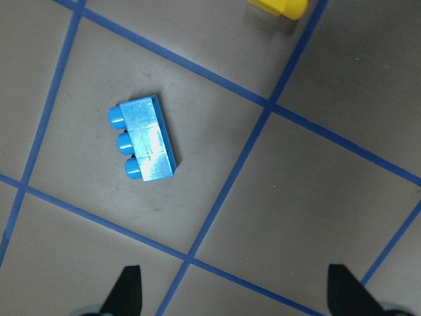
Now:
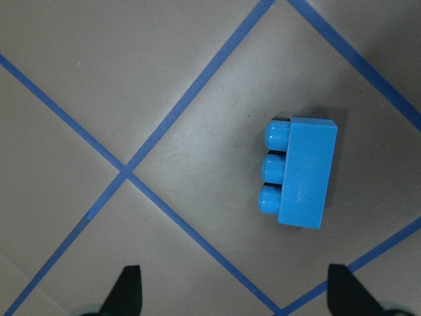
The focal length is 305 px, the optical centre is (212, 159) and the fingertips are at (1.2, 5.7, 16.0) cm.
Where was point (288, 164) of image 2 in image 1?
[131, 136]
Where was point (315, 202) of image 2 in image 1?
[162, 157]
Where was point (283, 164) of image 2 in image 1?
[129, 137]
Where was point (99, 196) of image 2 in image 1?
[9, 215]
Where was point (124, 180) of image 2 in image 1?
[24, 194]
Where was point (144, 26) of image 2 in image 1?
out of view
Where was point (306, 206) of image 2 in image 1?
[158, 162]
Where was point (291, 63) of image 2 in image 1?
[109, 64]
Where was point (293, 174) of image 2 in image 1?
[139, 142]
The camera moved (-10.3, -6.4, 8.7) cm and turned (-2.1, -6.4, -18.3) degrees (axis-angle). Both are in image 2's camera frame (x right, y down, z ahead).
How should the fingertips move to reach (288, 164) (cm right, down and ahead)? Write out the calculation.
In image 1: (131, 136)
Lens distortion: small
With the camera's turn undone = (131, 136) rotated by (2.1, 6.4, 18.3) degrees = (178, 107)
Shift in x = 178 - 288 = -110 px
Pixels from centre = 178 - 212 = -34 px
Depth = (focal length × move right - pixels from centre × move ahead) / shift = (305 × (-10.3) - (-34) × 8.7) / (-110) = (-3141.5 - (-295.8)) / (-110) = -2845.7 / (-110) = 25.9 cm
Right of the camera = (x - centre x) × depth / focal length = (288 - 212) × 25.9 / 305 = 6.5 cm
Down from the camera = (y - centre y) × depth / focal length = (164 - 159) × 25.9 / 305 = 0.4 cm
From the fingertips = (right, down, depth) - fingertips = (6.5, 0.4, 25.9) - (1.2, 5.7, 16.0) = (5.3, -5.3, 9.9) cm
Would the fingertips close on that exact spot? no
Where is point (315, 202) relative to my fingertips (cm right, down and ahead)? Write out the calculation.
In image 1: (162, 157)
Lens distortion: small
With the camera's turn undone = (162, 157) rotated by (2.1, 6.4, 18.3) degrees = (201, 136)
Shift in x = 201 - 315 = -114 px
Pixels from centre = 201 - 212 = -11 px
Depth = (focal length × move right - pixels from centre × move ahead) / shift = (305 × (-10.3) - (-11) × 8.7) / (-114) = (-3141.5 - (-95.7)) / (-114) = -3045.8 / (-114) = 26.7 cm
Right of the camera = (x - centre x) × depth / focal length = (315 - 212) × 26.7 / 305 = 9.0 cm
Down from the camera = (y - centre y) × depth / focal length = (202 - 159) × 26.7 / 305 = 3.8 cm
From the fingertips = (right, down, depth) - fingertips = (9.0, 3.8, 26.7) - (1.2, 5.7, 16.0) = (7.8, -1.9, 10.7) cm
Would the fingertips close on that exact spot? no
